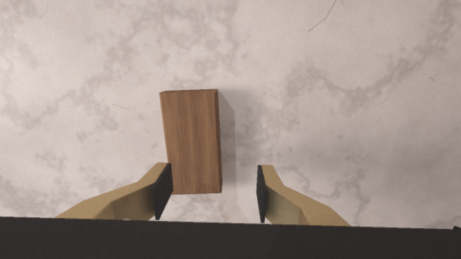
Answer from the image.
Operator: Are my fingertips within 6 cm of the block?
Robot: yep
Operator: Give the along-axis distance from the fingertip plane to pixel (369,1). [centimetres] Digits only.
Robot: 5.1
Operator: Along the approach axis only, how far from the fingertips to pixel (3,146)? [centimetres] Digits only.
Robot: 4.0
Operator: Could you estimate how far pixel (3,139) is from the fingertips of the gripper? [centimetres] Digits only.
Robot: 15.9
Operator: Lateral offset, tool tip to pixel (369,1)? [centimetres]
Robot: 9.1 to the right
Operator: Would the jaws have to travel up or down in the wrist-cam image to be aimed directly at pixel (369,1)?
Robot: up
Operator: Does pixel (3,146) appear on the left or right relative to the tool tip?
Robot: left
